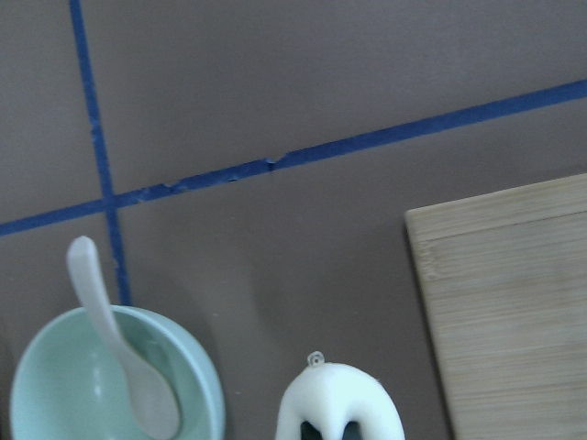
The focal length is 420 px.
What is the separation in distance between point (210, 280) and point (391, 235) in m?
0.13

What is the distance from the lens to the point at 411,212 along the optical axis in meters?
0.25

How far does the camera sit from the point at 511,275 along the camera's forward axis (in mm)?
235

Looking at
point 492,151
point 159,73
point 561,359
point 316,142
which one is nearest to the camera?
point 561,359

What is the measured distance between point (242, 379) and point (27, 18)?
0.33 metres

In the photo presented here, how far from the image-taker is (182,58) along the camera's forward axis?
0.30 metres

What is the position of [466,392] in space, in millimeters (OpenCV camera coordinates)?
(97, 98, 238)

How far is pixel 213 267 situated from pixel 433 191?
0.15m

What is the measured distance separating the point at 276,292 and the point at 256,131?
0.363 ft

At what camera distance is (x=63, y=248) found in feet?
1.07

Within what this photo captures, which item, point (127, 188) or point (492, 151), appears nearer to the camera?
point (492, 151)

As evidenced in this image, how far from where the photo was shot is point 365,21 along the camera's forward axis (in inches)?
10.81

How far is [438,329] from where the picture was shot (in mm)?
243

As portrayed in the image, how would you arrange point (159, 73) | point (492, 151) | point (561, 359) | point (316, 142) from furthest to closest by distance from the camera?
point (159, 73) → point (316, 142) → point (492, 151) → point (561, 359)

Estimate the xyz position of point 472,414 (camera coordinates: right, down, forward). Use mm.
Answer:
(100, 110, 237)

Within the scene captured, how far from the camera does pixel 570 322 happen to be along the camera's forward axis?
0.746 ft

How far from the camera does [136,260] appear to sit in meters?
0.31

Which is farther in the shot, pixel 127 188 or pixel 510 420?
pixel 127 188

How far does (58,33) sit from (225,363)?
0.934 ft

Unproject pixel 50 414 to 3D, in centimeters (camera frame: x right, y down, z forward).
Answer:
(-16.3, 13.1, 28.2)

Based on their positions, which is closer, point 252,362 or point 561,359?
point 561,359

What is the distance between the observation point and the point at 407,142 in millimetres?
266

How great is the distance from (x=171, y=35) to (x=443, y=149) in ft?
0.68
